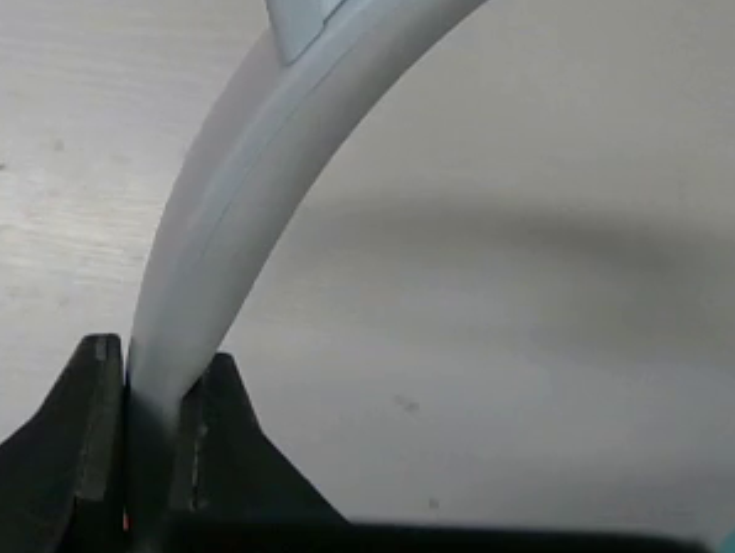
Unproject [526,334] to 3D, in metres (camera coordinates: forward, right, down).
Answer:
(0.397, 0.061, 0.023)

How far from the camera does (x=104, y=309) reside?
1.235ft

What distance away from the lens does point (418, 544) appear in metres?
0.036

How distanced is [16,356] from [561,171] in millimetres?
229

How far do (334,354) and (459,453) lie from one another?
0.204 feet

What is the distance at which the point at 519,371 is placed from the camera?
0.396 metres

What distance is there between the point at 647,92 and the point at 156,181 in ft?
0.654

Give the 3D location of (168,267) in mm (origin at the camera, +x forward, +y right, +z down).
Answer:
(116, -24, -1)

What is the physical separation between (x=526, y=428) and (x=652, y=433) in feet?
0.160

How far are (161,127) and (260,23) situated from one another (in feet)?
0.191

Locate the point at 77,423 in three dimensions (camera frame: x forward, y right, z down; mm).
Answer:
(102, -31, 16)

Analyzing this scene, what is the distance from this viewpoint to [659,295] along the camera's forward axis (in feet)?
1.327

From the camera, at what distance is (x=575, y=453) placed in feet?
1.303

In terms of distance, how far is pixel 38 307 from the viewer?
0.373 meters

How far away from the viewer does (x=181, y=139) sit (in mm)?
383

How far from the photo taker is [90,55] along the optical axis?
1.249 feet

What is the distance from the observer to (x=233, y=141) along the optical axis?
11.1 centimetres

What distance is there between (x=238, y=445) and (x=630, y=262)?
32.7 centimetres
